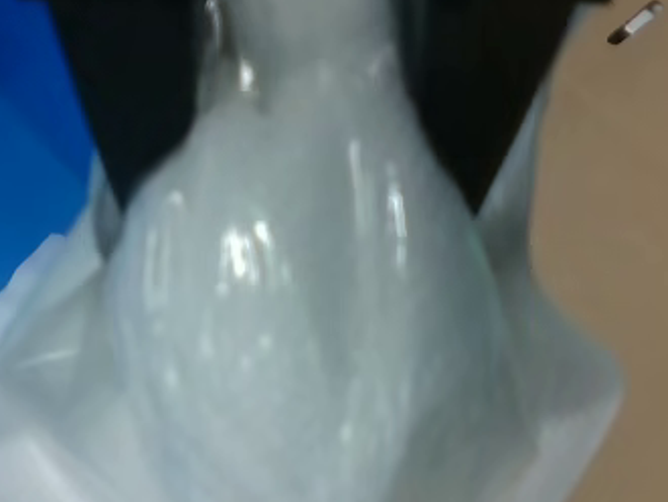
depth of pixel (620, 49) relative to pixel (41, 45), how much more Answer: 11.5 cm
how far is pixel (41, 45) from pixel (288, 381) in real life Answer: 28.6 cm
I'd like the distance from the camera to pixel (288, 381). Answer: 9.4 cm
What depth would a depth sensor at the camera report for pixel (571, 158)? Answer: 44.9 cm
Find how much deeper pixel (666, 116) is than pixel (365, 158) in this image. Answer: 35.8 cm
